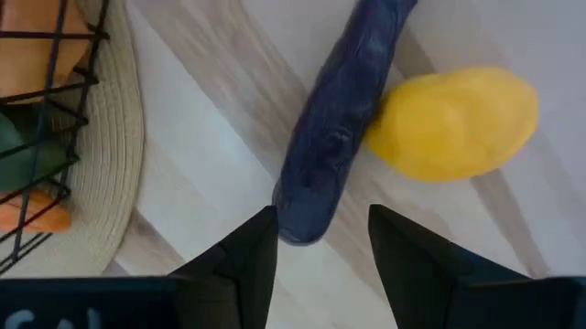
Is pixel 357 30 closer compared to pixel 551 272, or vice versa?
pixel 357 30

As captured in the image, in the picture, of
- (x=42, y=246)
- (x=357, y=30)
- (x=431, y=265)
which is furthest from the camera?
(x=42, y=246)

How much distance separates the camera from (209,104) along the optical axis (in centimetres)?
16.5

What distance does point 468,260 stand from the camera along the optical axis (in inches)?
2.54

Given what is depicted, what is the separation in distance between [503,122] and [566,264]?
0.413ft

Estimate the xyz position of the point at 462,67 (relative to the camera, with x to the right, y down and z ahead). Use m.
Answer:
(0.084, -0.050, 0.148)

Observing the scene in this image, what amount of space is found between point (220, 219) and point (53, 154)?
98 mm

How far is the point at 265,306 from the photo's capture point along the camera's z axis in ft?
0.279

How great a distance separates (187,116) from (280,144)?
2.19 inches

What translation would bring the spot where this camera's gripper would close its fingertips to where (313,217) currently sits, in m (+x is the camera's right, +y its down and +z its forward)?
(-0.001, 0.006, 0.039)

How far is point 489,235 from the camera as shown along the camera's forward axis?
0.176 meters

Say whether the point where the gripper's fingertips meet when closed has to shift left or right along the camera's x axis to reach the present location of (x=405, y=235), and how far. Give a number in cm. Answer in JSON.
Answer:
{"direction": "right", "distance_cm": 1.9}

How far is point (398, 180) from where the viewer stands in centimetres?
17.0

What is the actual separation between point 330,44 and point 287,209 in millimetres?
86

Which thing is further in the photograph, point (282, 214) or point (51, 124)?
point (51, 124)

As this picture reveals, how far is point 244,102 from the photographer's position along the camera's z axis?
163 mm

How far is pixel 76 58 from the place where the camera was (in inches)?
5.26

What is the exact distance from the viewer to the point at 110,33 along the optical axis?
0.513ft

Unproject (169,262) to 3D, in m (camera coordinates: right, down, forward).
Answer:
(-0.087, 0.066, 0.203)

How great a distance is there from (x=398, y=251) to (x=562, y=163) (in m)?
0.142

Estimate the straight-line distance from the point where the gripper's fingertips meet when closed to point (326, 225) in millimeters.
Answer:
45

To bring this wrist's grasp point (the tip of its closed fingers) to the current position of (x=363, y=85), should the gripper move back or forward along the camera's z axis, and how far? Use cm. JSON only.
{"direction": "forward", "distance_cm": 1.9}

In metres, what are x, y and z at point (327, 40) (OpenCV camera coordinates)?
(0.016, -0.064, 0.149)

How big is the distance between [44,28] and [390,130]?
150mm

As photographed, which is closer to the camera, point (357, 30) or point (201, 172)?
point (357, 30)

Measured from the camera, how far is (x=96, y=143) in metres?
0.178

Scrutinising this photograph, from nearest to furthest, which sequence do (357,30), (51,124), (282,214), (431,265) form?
(431,265)
(357,30)
(282,214)
(51,124)
